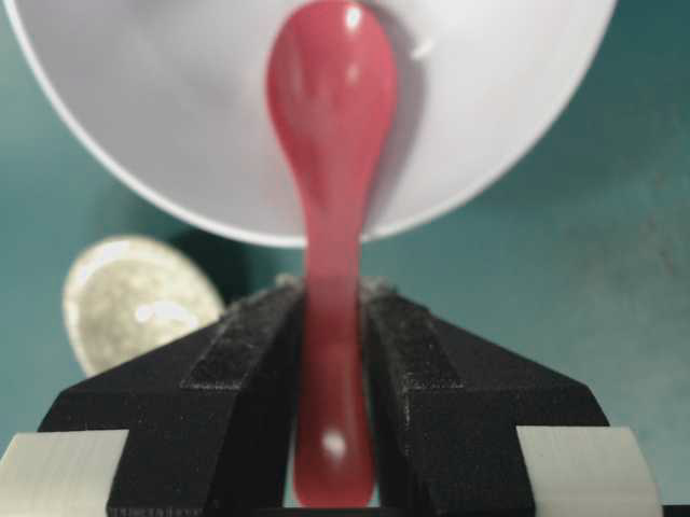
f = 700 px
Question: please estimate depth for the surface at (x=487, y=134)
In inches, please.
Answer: 6.9

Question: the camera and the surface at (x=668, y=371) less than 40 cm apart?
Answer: yes

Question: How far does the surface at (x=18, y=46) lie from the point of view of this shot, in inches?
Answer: 10.1

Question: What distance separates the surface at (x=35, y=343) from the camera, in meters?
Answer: 0.300

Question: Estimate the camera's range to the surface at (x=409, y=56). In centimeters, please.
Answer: 20.2

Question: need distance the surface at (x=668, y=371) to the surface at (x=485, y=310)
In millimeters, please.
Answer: 66

